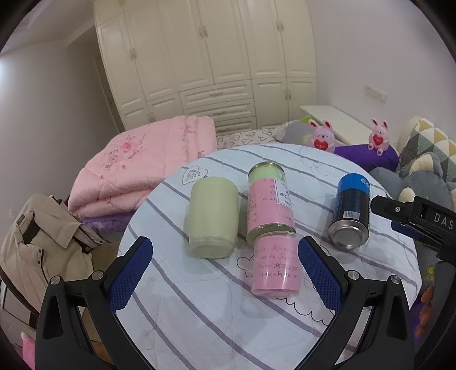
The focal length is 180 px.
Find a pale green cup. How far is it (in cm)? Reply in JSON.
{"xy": [212, 217], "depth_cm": 22.7}
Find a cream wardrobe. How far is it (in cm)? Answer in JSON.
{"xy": [205, 57], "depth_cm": 144.1}
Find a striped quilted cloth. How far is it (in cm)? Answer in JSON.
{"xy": [199, 313], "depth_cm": 18.0}
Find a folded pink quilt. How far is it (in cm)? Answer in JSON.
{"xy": [142, 159], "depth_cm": 90.2}
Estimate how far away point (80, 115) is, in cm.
195.0
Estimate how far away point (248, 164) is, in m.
0.405
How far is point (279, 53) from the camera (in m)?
1.395
